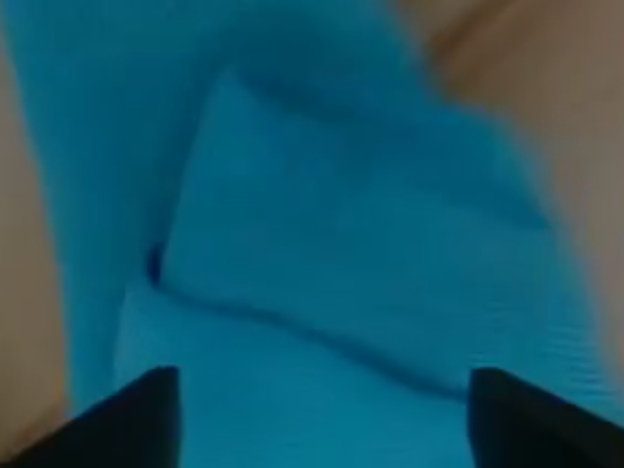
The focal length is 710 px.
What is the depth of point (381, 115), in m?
0.142
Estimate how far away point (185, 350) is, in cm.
16.1
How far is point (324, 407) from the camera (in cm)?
16.6
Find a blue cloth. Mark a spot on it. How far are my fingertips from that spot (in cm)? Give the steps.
Where the fingertips would meet: at (338, 404), depth ≈ 11.0 cm
Blue cloth: at (258, 154), depth ≈ 14.2 cm
Ahead = object depth - fingertip depth = 14.2 - 11.0 = 3.2 cm
Right of the fingertips ≈ -1.3 cm
Down from the fingertips ≈ -4.4 cm
Total distance = sqrt(ahead^2 + right^2 + down^2) = sqrt(3.2^2 + (-1.3)^2 + (-4.4)^2) = 5.6 cm
